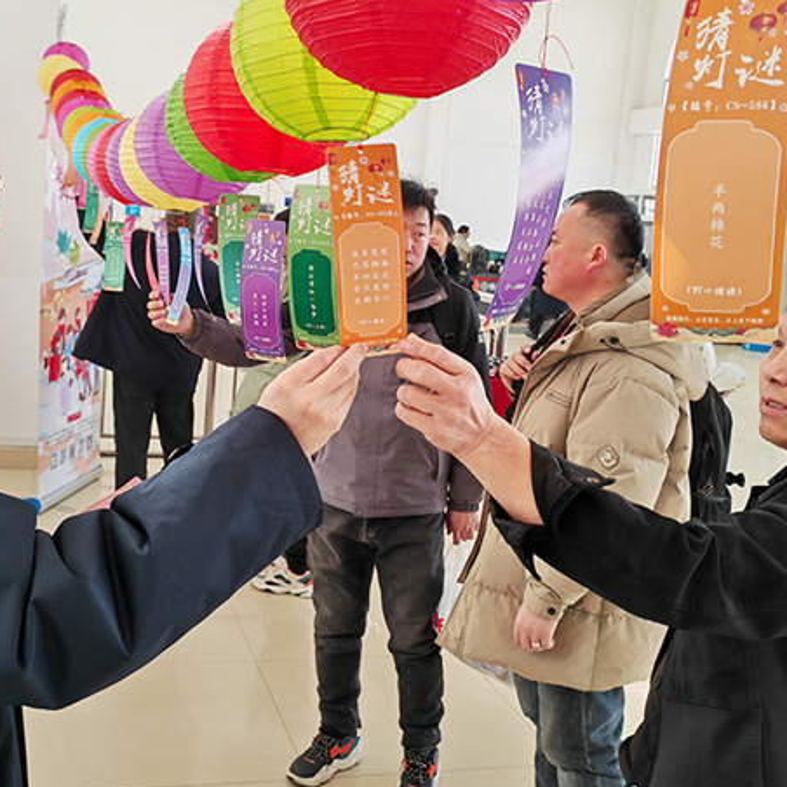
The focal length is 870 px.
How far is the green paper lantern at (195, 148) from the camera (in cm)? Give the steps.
Edges: (173, 82), (262, 182)
Physical size ≈ 32.1 cm
Apparent size = √((262 − 173)² + (182 − 82)²) = 134 px
Depth = focal length × physical size / apparent size = 870 × 32.1 / 134 = 208.4 cm
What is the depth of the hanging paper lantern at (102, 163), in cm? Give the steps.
Edges: (114, 123), (125, 204)
Physical size ≈ 27.4 cm
Apparent size = √((125 − 114)² + (204 − 123)²) = 82 px
Depth = focal length × physical size / apparent size = 870 × 27.4 / 82 = 290.7 cm
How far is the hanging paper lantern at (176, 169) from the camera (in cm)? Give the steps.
Edges: (141, 112), (215, 203)
Physical size ≈ 31.4 cm
Apparent size = √((215 − 141)² + (203 − 112)²) = 117 px
Depth = focal length × physical size / apparent size = 870 × 31.4 / 117 = 233.5 cm
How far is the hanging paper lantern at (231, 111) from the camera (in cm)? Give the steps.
Edges: (206, 36), (308, 172)
Physical size ≈ 35.8 cm
Apparent size = √((308 − 206)² + (172 − 36)²) = 170 px
Depth = focal length × physical size / apparent size = 870 × 35.8 / 170 = 183.2 cm
